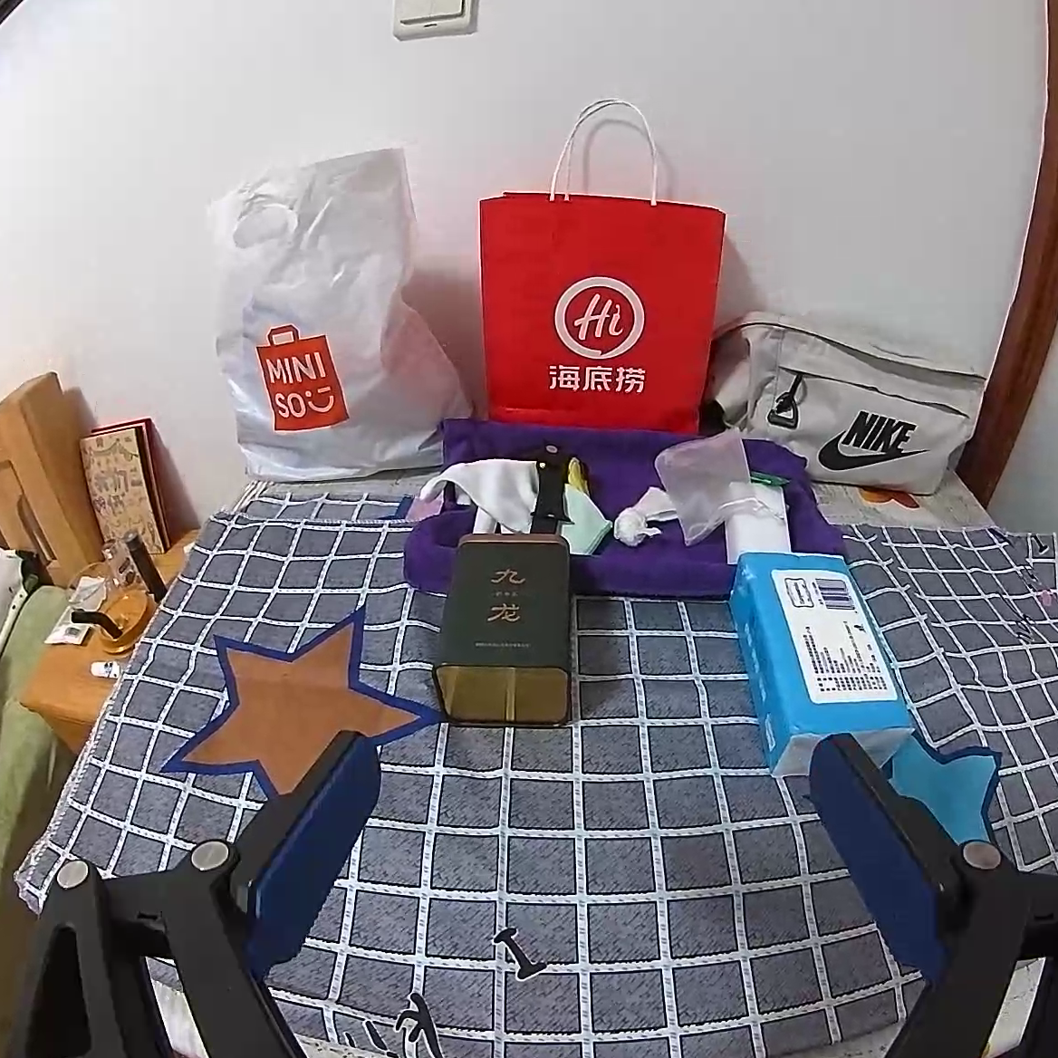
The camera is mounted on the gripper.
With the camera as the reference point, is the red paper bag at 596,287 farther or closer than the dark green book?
farther
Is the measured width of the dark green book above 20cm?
No
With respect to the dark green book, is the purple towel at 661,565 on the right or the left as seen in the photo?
right
